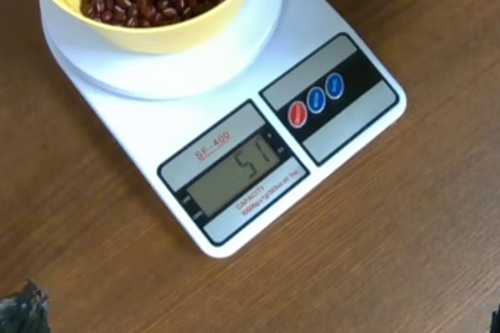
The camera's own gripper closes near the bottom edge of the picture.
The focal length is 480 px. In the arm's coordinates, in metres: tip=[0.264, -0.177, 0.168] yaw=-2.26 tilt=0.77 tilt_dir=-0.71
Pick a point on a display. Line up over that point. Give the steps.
Display: pixel (251, 160)
Going straight down, the gripper lands at: (266, 316)
Error right in the image ~ -0.010 m
Error up in the image ~ 0.084 m
Image right, in the arm's axes = (cos(yaw), sin(yaw)) = (cos(-2.26), sin(-2.26)) = (-0.636, -0.772)
Image up, in the arm's axes = (-sin(yaw), cos(yaw)) = (0.772, -0.636)
Move = error right * image right + error up * image up = -0.010 * (-0.636, -0.772) + 0.084 * (0.772, -0.636) = (0.071, -0.046) m
Goal = tip + move = (0.264, -0.177) + (0.071, -0.046) = (0.335, -0.223) m
Distance to move = sqrt(0.071**2 + (-0.046)**2) = 0.085 m
Already lined up (within 0.02 m)? 0.085 >= 0.02, so no
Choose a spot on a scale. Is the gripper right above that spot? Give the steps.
Scale: pixel (238, 118)
Going straight down, the gripper lands at: (266, 316)
Error right in the image ~ -0.019 m
Error up in the image ~ 0.108 m
Image right, in the arm's axes = (cos(yaw), sin(yaw)) = (cos(-2.26), sin(-2.26)) = (-0.636, -0.772)
Image up, in the arm's axes = (-sin(yaw), cos(yaw)) = (0.772, -0.636)
Move = error right * image right + error up * image up = -0.019 * (-0.636, -0.772) + 0.108 * (0.772, -0.636) = (0.095, -0.054) m
Goal = tip + move = (0.264, -0.177) + (0.095, -0.054) = (0.359, -0.231) m
Distance to move = sqrt(0.095**2 + (-0.054)**2) = 0.109 m
Lined up (within 0.02 m)? 0.109 >= 0.02, so no
